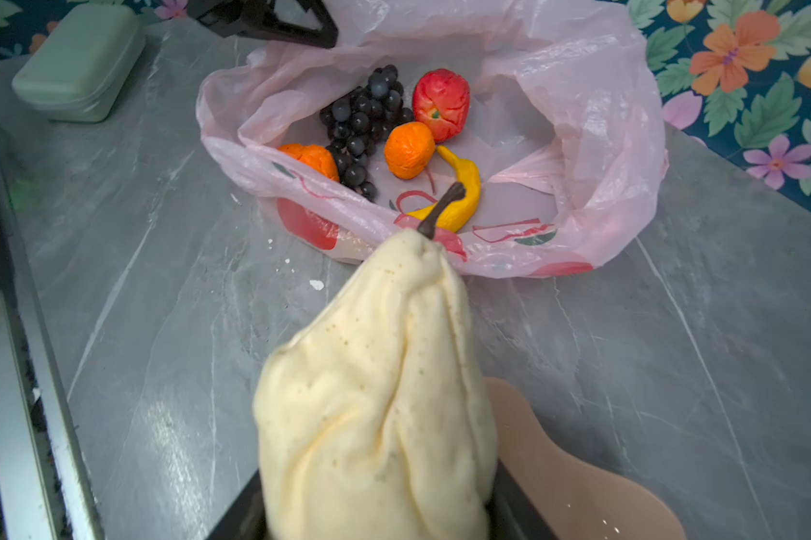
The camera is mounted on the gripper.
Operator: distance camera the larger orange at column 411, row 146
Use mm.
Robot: 318
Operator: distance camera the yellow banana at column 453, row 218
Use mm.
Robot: 303
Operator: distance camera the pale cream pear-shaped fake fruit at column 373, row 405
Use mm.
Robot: 65
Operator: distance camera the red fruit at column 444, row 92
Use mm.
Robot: 338
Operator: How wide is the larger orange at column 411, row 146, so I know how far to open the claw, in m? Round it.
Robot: 0.05
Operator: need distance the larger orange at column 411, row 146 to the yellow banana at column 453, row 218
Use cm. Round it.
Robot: 8
